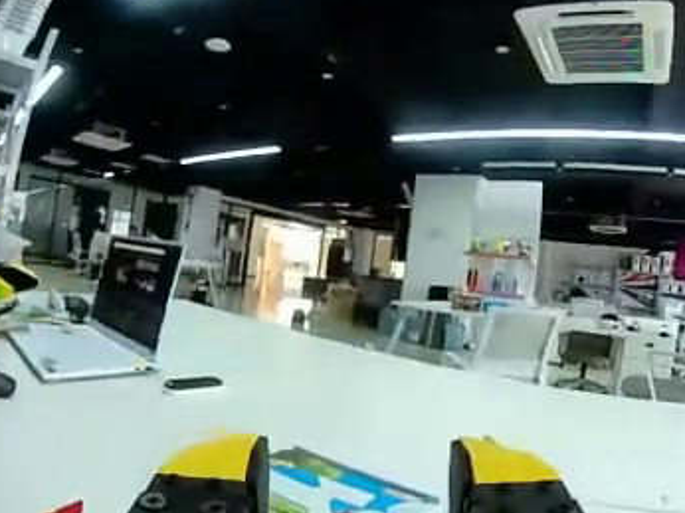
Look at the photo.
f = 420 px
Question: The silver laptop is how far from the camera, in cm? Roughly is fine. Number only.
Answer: 82

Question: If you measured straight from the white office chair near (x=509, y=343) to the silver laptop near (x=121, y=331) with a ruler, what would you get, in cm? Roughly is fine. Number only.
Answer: 186

